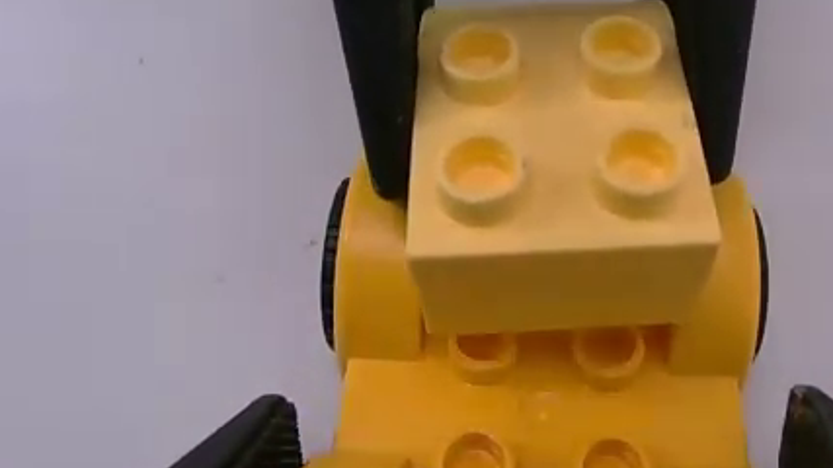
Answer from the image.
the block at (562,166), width Something like 3.3 centimeters.
